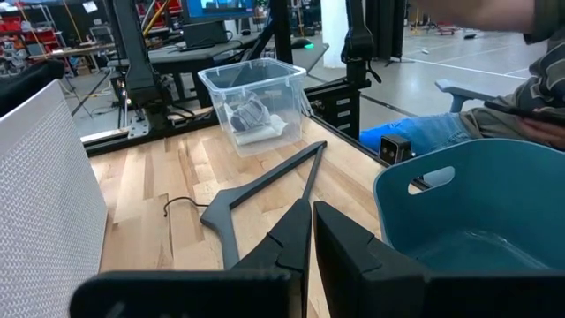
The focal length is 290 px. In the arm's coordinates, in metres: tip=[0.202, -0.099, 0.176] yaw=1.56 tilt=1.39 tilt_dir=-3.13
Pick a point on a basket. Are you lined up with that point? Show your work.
Basket: pixel (481, 224)
Where the gripper would land, going straight down: below the picture
Error right in the picture ≈ 0.211 m
Error up in the picture ≈ 0.180 m
Picture right, in the arm's axes = (cos(yaw), sin(yaw)) = (cos(1.56), sin(1.56)) = (0.011, 1.000)
Picture up, in the arm's axes = (-sin(yaw), cos(yaw)) = (-1.000, 0.011)
Move = error right × picture right + error up × picture up = 0.211 × (0.011, 1.000) + 0.180 × (-1.000, 0.011) = (-0.178, 0.213) m
Goal = tip + move = (0.202, -0.099) + (-0.178, 0.213) = (0.024, 0.114) m
Length of the move = √((-0.178)² + 0.213²) = 0.278 m
Lined up (within 0.02 m)? 0.278 ≥ 0.02, so no
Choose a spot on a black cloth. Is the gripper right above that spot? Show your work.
Black cloth: pixel (20, 87)
Where the gripper would land, going straight down: below the picture
Error right in the picture ≈ -0.340 m
Error up in the picture ≈ 0.262 m
Picture right, in the arm's axes = (cos(yaw), sin(yaw)) = (cos(1.56), sin(1.56)) = (0.011, 1.000)
Picture up, in the arm's axes = (-sin(yaw), cos(yaw)) = (-1.000, 0.011)
Move = error right × picture right + error up × picture up = -0.340 × (0.011, 1.000) + 0.262 × (-1.000, 0.011) = (-0.266, -0.337) m
Goal = tip + move = (0.202, -0.099) + (-0.266, -0.337) = (-0.064, -0.436) m
Length of the move = √((-0.266)² + (-0.337)²) = 0.429 m
Lined up (within 0.02 m)? 0.429 ≥ 0.02, so no
